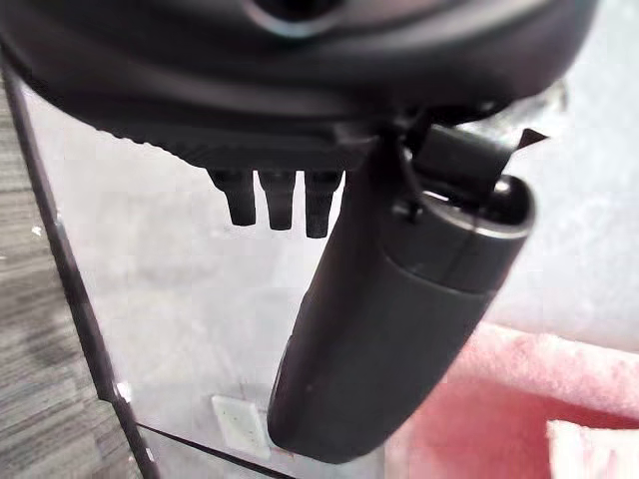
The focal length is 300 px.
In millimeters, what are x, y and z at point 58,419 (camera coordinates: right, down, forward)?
(-510, 327, 571)

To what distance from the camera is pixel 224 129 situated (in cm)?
5.5

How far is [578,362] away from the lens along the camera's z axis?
19.3 cm

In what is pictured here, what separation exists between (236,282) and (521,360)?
316mm

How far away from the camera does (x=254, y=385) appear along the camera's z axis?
0.43 m

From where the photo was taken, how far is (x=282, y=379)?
98 mm

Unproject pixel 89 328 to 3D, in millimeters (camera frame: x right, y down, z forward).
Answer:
(-489, 164, 628)

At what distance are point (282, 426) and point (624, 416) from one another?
8.87 inches

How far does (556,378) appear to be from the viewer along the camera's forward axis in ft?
0.65

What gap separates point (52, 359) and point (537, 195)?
0.81 m

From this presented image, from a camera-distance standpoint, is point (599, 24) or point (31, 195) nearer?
point (599, 24)

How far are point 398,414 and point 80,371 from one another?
766 mm

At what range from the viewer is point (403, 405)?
0.263ft

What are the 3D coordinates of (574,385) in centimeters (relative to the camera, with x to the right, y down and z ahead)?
(16.5, 8.8, 19.3)

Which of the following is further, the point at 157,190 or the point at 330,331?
the point at 157,190

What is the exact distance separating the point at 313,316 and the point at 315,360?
0.039 ft

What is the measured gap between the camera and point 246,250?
1.211ft

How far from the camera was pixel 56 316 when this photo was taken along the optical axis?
0.59m

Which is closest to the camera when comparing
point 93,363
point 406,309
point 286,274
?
point 406,309

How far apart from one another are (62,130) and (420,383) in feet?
2.30

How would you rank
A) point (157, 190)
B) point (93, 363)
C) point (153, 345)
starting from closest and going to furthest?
point (157, 190)
point (153, 345)
point (93, 363)

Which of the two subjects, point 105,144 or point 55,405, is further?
point 55,405

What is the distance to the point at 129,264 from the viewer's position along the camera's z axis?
0.52m
